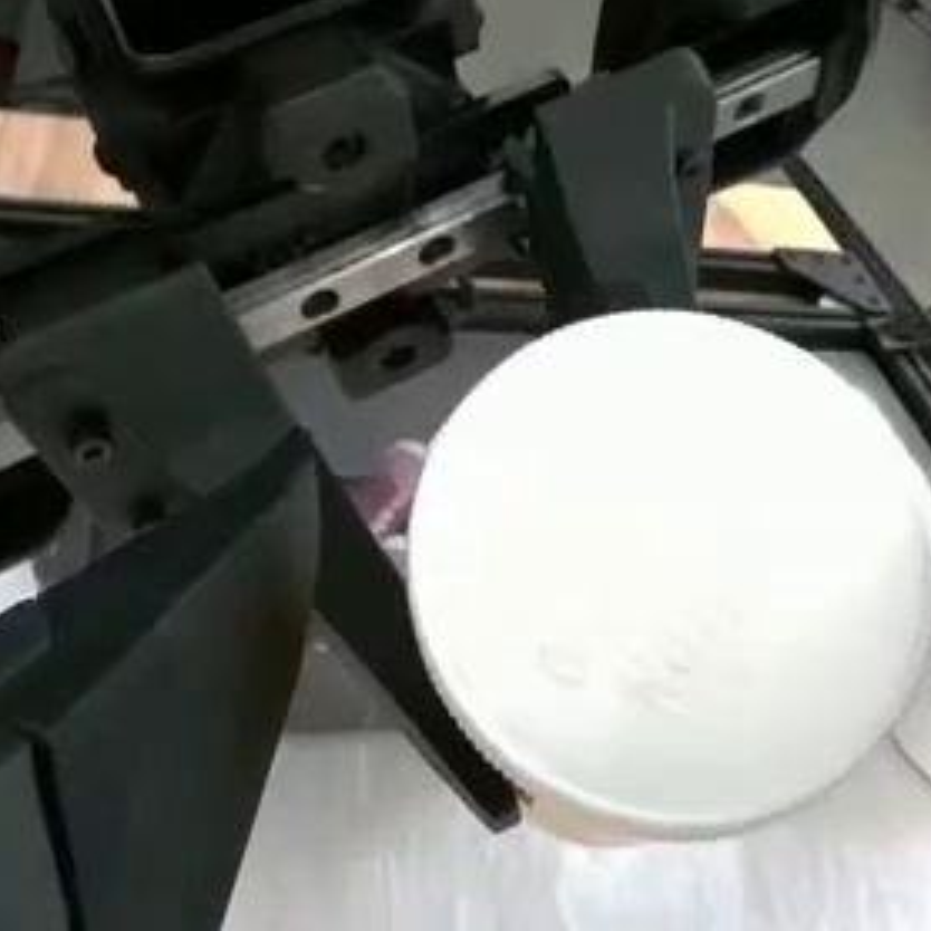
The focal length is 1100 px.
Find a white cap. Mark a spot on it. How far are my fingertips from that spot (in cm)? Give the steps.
Where the fingertips would meet: at (663, 509), depth ≈ 10.9 cm
White cap: at (678, 567), depth ≈ 9.3 cm
Ahead = object depth - fingertip depth = 9.3 - 10.9 = -1.6 cm
Right of the fingertips ≈ 0.0 cm
Down from the fingertips ≈ 0.2 cm
Straight-line distance = sqrt(ahead^2 + right^2 + down^2) = sqrt((-1.6)^2 + 0.0^2 + 0.2^2) = 1.6 cm
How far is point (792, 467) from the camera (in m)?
0.10
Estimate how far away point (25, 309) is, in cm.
14.4
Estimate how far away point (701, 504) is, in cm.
9.5
